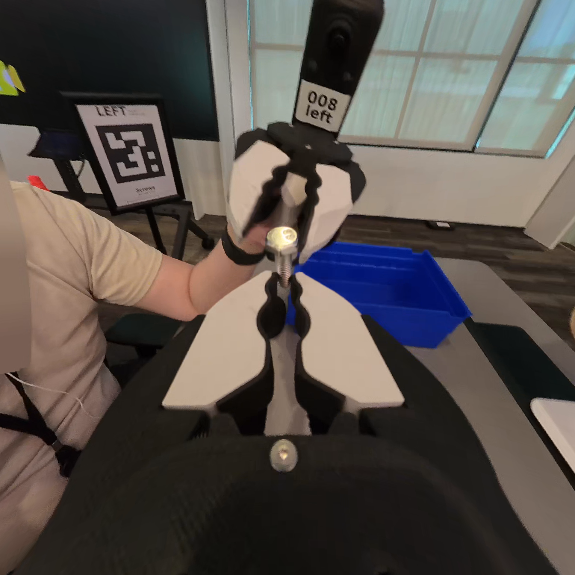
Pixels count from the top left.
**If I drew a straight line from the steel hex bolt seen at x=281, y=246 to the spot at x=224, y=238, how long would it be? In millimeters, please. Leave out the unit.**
202

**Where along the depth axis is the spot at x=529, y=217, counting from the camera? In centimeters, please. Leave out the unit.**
272.5

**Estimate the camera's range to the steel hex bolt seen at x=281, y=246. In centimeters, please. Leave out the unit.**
11.7

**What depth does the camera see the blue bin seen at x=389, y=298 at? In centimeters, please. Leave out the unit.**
56.1

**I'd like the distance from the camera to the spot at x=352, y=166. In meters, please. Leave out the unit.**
0.191

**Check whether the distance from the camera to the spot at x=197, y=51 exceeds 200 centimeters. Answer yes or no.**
No.

